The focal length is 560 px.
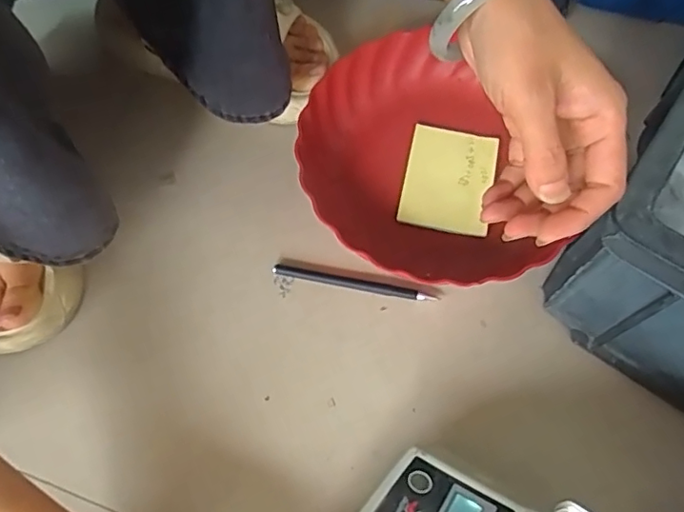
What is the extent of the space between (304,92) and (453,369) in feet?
0.90

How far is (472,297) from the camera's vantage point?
456mm

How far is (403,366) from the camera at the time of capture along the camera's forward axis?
436 millimetres

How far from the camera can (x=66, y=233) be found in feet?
1.14

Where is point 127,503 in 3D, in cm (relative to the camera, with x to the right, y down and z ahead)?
(-15.5, 17.9, 40.0)

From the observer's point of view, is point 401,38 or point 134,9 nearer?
point 134,9

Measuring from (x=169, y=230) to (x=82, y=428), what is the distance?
0.17m

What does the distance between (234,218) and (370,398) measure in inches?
7.61

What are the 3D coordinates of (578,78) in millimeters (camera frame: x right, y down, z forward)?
(111, -84, 262)

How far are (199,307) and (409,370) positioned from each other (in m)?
0.18

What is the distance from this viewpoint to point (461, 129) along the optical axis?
0.53 metres

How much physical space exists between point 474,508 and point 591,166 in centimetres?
20.8

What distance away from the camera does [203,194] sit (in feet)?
1.64

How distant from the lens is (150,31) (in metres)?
0.46

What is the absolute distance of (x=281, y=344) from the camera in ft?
1.47

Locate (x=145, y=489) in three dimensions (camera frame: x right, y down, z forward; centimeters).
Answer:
(-14.3, 17.0, 40.5)

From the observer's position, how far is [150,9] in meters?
0.45

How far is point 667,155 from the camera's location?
0.32 meters

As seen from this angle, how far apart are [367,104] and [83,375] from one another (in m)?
0.34

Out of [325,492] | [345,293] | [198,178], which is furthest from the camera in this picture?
[198,178]

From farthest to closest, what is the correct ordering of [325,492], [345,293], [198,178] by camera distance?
[198,178] → [345,293] → [325,492]

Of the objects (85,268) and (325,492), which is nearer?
(325,492)

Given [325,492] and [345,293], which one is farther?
[345,293]
